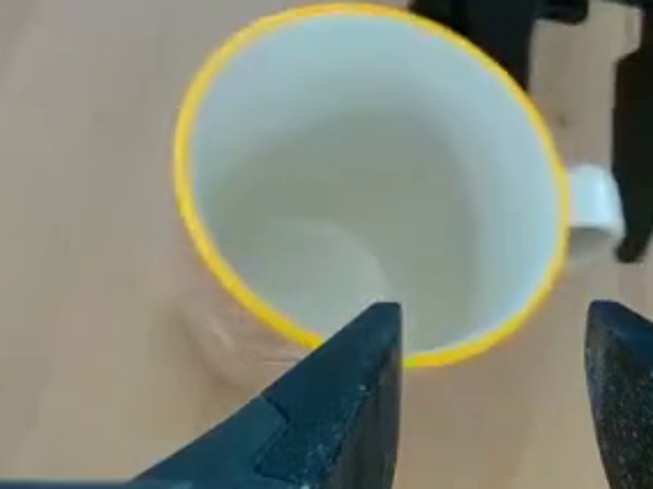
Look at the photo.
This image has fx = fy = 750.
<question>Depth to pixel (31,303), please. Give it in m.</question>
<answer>I'd say 0.239 m.</answer>
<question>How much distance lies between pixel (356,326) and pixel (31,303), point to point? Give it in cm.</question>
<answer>It's about 17.0 cm.</answer>
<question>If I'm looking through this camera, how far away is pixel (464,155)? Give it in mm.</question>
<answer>Approximately 186 mm.</answer>
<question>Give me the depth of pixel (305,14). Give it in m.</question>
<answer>Close to 0.170 m.</answer>
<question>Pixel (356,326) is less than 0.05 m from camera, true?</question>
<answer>No</answer>
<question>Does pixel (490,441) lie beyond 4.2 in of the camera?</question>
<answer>Yes</answer>
